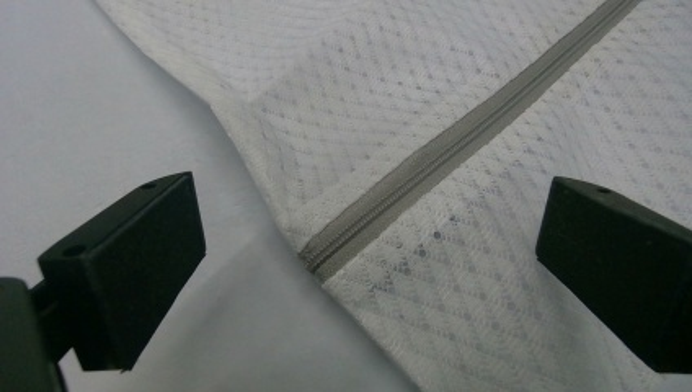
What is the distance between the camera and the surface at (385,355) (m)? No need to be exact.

0.10 metres

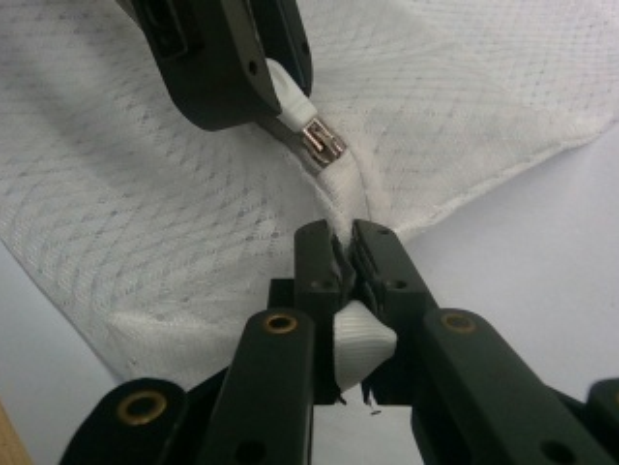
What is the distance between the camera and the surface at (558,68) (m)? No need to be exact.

0.20 metres

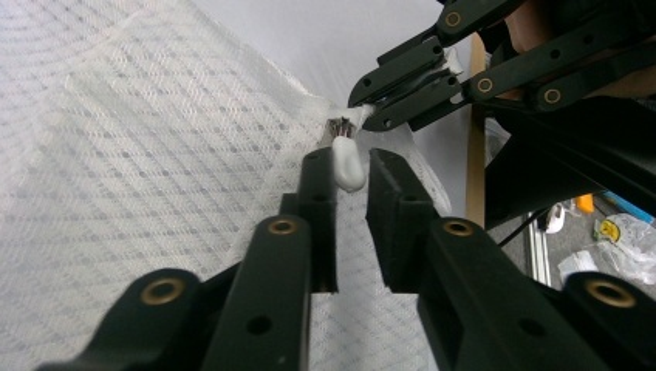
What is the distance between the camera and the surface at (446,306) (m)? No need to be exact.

0.07 metres

